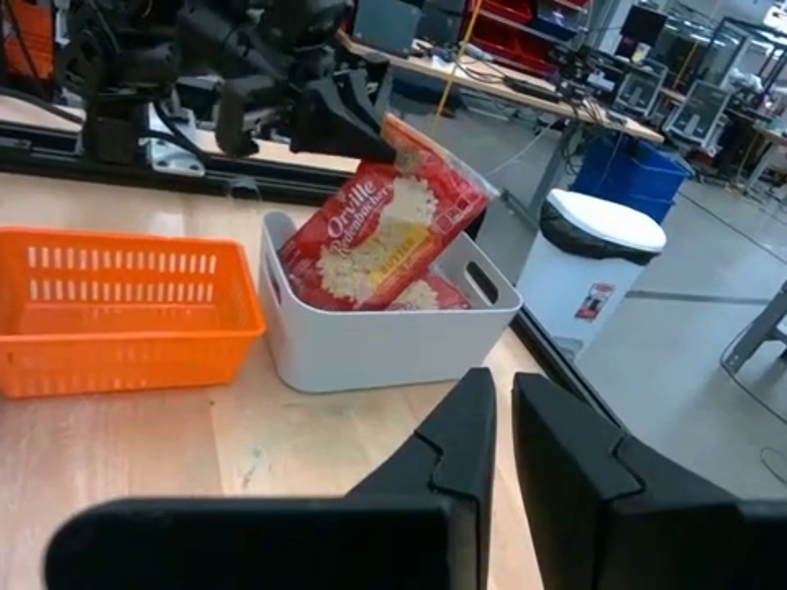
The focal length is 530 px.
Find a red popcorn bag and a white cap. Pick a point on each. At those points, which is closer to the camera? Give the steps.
Red popcorn bag: pixel (368, 245), depth ~ 40.8 cm
White cap: pixel (612, 222), depth ~ 177.4 cm
Comparison: 40.8 < 177.4
Answer: red popcorn bag
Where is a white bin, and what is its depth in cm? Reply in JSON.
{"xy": [356, 349], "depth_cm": 37.0}
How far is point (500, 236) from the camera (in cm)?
281.2
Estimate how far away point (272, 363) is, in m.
0.395
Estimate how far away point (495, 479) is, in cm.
37.7
